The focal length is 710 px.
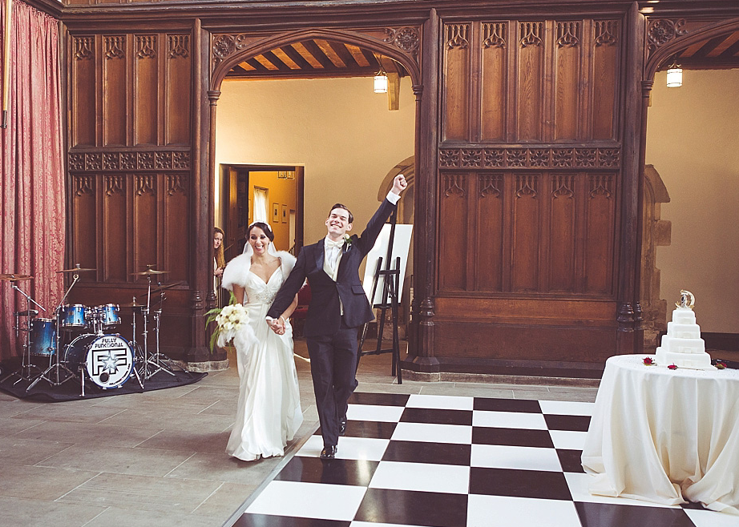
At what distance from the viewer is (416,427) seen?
5300 millimetres

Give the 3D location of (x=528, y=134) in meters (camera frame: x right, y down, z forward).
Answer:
(1.60, -1.30, 7.10)

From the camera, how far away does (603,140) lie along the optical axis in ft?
22.9

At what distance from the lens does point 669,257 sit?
965 cm

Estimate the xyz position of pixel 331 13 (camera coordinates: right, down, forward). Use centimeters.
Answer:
(-40, -261, 733)

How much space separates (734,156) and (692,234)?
3.80 ft

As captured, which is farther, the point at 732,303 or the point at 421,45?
the point at 732,303

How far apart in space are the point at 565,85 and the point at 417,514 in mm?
4920

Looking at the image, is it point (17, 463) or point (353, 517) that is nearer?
point (353, 517)

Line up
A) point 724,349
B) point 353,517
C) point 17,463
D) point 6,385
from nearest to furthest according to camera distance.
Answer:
point 353,517
point 17,463
point 6,385
point 724,349

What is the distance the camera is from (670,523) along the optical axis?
351cm

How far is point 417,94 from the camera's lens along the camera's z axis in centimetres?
727

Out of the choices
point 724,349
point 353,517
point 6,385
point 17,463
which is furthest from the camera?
point 724,349

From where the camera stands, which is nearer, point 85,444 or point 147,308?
point 85,444

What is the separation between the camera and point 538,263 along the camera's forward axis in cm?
712

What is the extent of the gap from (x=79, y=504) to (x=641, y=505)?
2.95m

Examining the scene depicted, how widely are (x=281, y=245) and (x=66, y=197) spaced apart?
5.21 metres

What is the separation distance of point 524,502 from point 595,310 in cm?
364

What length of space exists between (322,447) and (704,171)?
7218mm

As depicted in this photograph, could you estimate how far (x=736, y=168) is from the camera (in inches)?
371

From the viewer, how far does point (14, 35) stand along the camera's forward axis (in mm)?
6970

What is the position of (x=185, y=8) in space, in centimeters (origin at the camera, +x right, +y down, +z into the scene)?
(-194, -270, 744)

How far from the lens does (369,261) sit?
6883 mm
